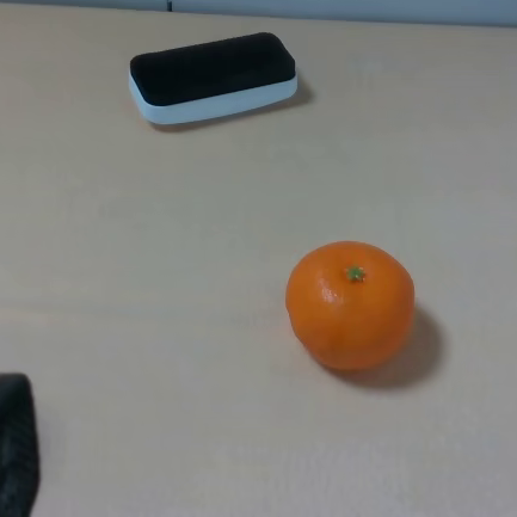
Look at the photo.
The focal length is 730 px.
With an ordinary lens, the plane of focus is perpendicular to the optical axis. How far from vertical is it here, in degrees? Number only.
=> 51
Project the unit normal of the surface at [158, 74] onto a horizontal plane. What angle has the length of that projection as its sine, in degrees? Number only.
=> 6
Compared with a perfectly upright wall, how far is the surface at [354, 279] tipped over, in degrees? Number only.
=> 84
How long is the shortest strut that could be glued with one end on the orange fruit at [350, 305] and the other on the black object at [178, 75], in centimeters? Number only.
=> 17.9
